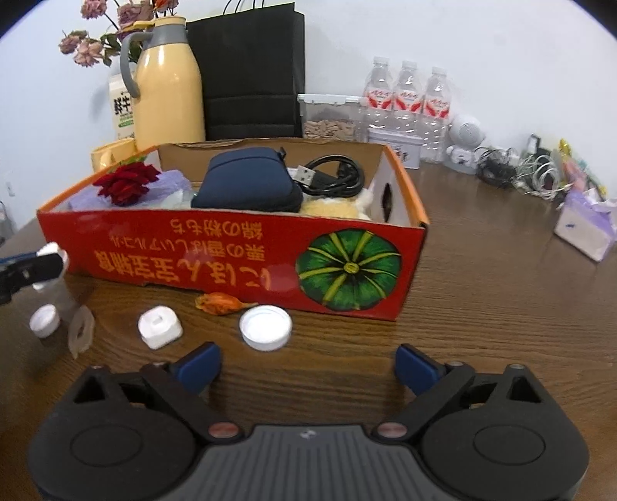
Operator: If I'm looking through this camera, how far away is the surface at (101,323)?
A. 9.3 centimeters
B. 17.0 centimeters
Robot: B
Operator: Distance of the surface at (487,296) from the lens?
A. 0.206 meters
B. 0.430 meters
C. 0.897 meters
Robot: A
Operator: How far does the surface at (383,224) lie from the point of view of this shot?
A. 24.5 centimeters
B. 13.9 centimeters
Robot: B
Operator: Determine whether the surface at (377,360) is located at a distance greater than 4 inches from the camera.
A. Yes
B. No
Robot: A
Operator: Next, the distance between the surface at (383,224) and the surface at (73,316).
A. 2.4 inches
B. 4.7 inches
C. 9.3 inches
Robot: C
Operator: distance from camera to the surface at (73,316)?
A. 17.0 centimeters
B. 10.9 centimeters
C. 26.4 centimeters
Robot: A
